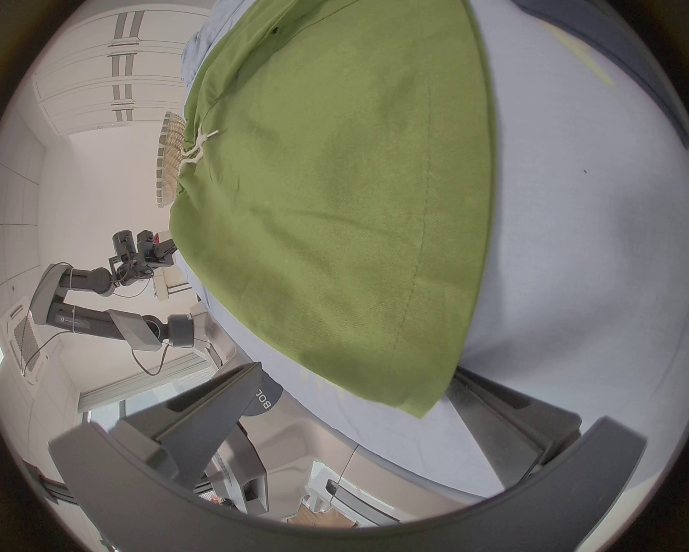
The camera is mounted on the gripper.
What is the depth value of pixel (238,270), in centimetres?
14.0 centimetres
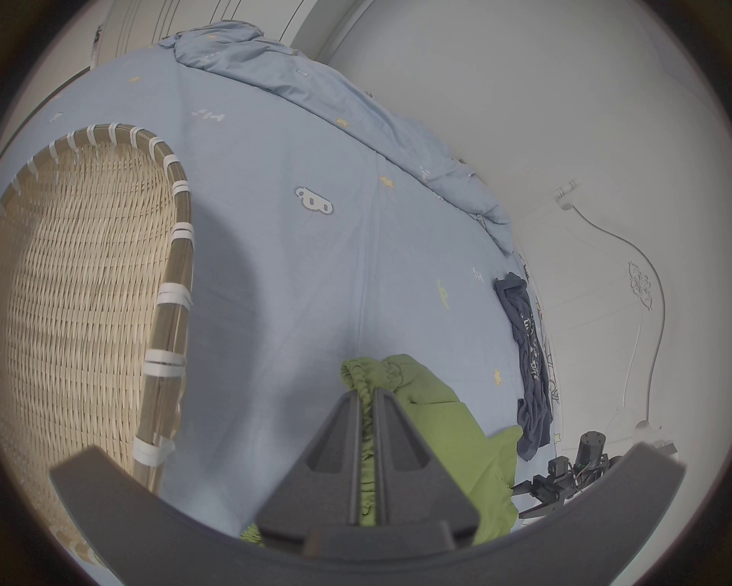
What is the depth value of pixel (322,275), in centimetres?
19.3 centimetres
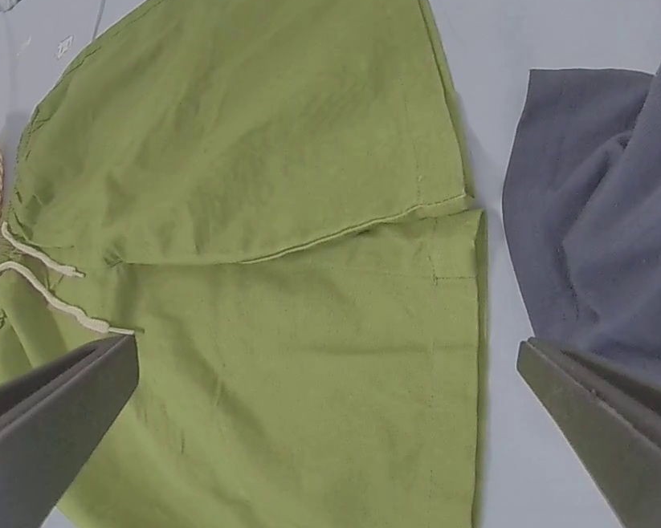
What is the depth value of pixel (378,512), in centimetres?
20.0 centimetres
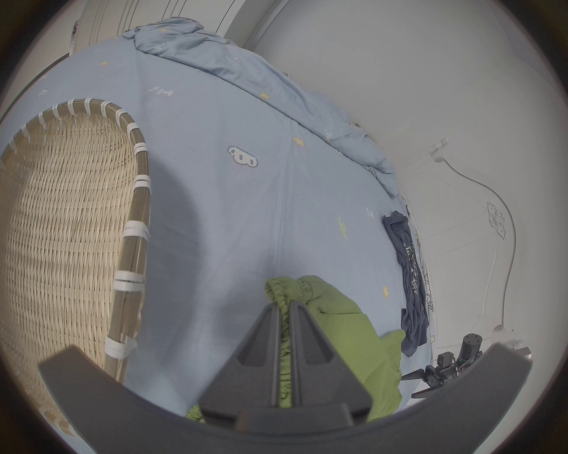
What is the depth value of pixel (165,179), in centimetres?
14.5 centimetres
